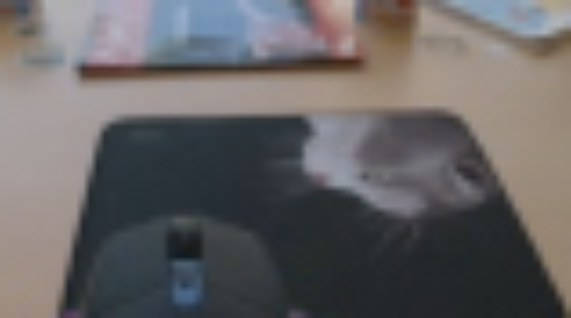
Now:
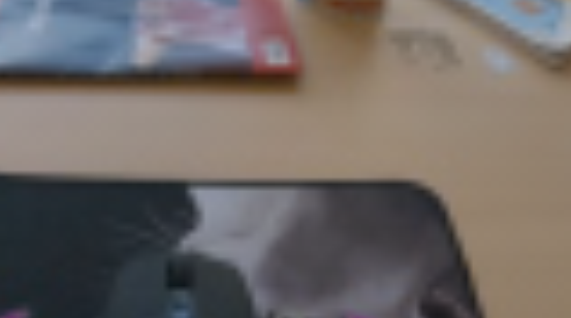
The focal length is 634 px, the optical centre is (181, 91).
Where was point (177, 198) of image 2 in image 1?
[298, 125]
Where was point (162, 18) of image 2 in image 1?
[266, 34]
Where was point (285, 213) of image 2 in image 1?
[366, 126]
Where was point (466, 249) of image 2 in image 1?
[481, 143]
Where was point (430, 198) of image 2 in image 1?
[456, 116]
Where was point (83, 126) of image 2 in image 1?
[229, 92]
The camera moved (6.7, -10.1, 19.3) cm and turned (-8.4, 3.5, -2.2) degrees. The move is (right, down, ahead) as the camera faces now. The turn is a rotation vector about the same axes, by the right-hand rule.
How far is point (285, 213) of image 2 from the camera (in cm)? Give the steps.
Match in image 1: (366, 126)
Lens distortion: too large to triangulate
Depth by eye ≈ 31.4 cm
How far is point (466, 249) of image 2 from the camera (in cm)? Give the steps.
Match in image 1: (481, 143)
Lens distortion: too large to triangulate
Depth by eye ≈ 29.5 cm
